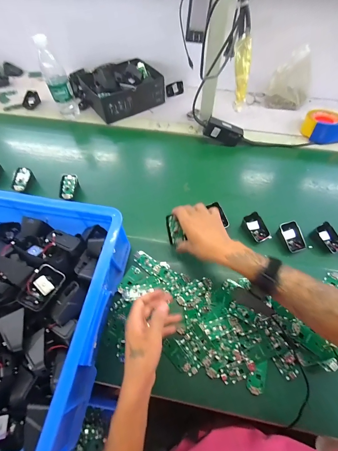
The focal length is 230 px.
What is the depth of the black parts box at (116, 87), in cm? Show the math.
Edge pixels: (87, 102), (162, 75)
Actual size: about 28.3 cm
Size in the image = sqrt((162 - 87)^2 + (102 - 75)^2) = 80 px
Depth = focal length * actual size / size in the image = 230 * 28.3 / 80 = 81.4 cm
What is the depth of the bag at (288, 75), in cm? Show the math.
Edge pixels: (305, 45), (296, 110)
Actual size: about 21.6 cm
Size in the image = sqrt((305 - 296)^2 + (110 - 45)^2) = 66 px
Depth = focal length * actual size / size in the image = 230 * 21.6 / 66 = 75.3 cm
